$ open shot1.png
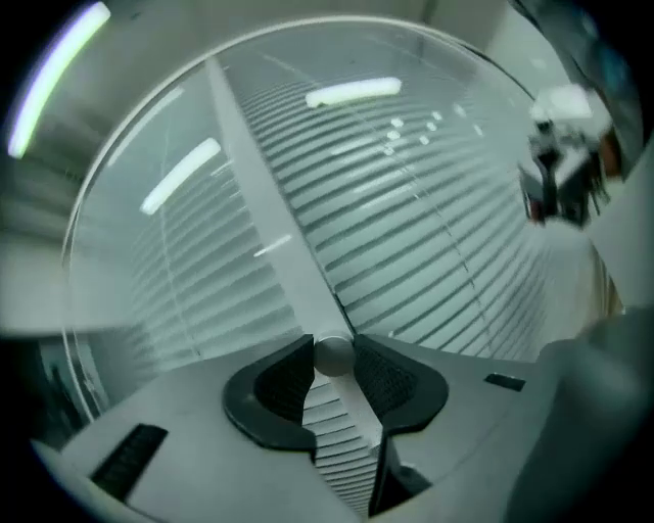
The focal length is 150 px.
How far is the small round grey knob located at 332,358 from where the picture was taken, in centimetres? 9.6cm
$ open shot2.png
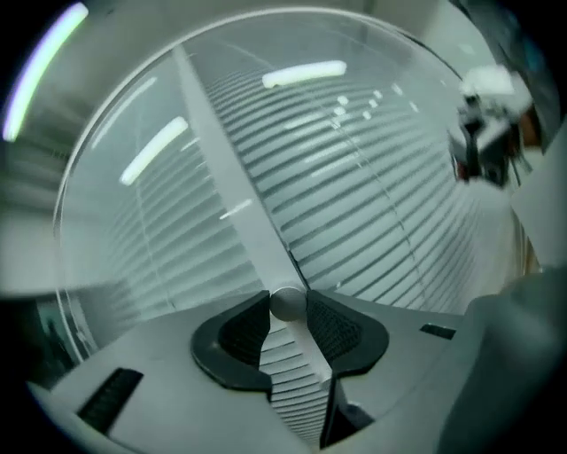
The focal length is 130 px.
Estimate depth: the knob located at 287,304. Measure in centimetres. 10.0cm
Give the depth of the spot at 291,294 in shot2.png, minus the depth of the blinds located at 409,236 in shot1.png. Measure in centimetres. -7.8cm
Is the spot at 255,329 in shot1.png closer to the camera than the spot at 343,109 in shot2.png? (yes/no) Yes
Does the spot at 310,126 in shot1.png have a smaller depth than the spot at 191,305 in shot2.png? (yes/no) No
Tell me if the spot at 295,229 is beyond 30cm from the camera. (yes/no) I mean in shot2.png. No
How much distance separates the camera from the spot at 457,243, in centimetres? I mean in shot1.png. 17.6cm
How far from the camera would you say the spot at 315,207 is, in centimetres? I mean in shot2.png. 17.8cm
